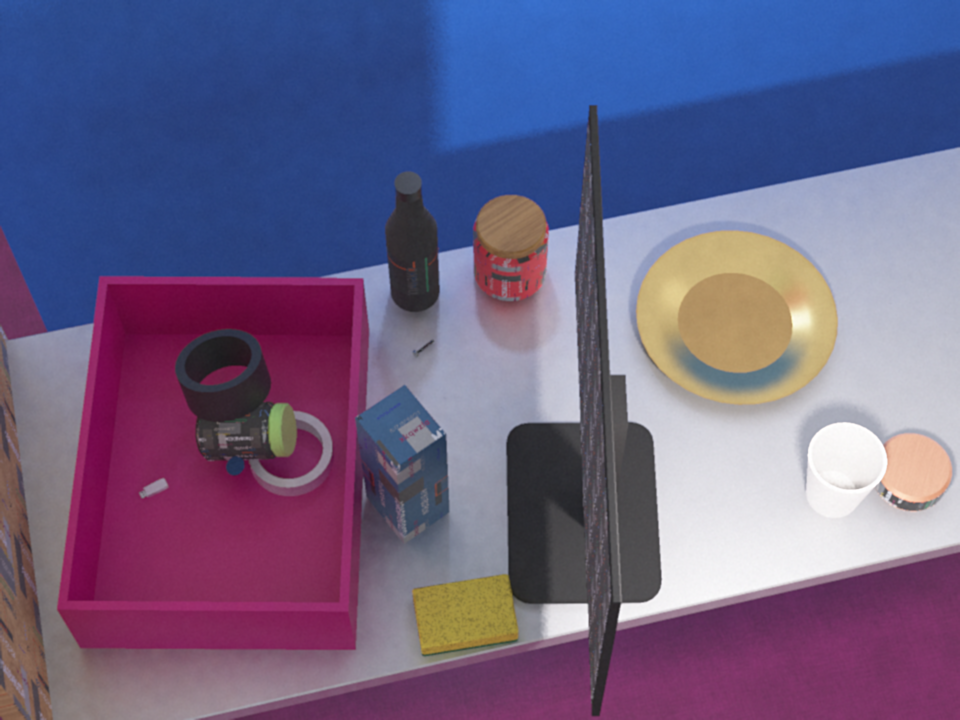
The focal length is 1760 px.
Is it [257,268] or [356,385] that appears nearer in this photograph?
[356,385]

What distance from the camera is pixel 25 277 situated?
2511 mm

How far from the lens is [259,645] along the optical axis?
1.897 m

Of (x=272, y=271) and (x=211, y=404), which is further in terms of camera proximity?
(x=272, y=271)

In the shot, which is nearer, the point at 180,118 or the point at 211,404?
the point at 211,404

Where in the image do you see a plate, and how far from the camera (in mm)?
(737, 317), 2102 mm

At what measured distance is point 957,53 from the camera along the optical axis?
2.575 meters

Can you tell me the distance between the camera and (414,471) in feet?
5.998

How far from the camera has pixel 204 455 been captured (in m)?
1.957

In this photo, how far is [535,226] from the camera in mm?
2039

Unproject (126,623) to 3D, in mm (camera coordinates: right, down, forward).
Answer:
(-370, 276, 1839)

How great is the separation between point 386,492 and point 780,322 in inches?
21.18

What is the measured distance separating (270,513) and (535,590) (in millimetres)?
313

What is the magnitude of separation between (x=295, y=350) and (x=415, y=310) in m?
0.151

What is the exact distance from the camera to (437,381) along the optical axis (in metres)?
2.066

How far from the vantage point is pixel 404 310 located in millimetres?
2112

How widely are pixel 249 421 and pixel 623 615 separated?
464mm

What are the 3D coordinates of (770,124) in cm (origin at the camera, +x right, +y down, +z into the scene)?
(43.4, -35.2, 262.2)
